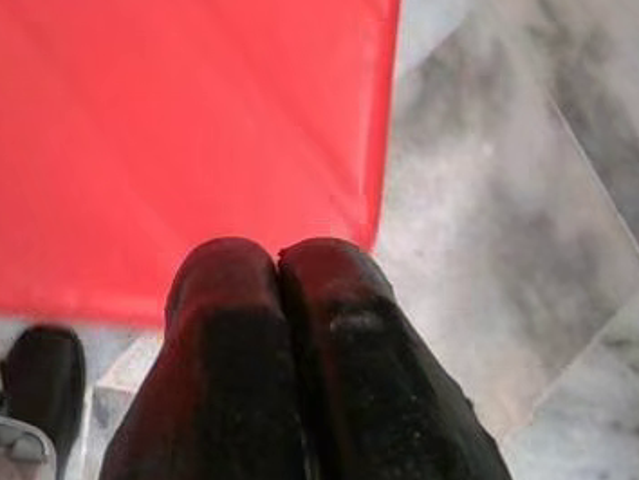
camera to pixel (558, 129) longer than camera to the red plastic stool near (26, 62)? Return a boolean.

true

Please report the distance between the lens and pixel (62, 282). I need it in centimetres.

roughly 21.1cm

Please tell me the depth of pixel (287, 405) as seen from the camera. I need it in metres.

roughly 0.062m

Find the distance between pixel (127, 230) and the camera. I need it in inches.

roughly 8.5in

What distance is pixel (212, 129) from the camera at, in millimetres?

roughly 221mm

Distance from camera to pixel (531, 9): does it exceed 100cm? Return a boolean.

false

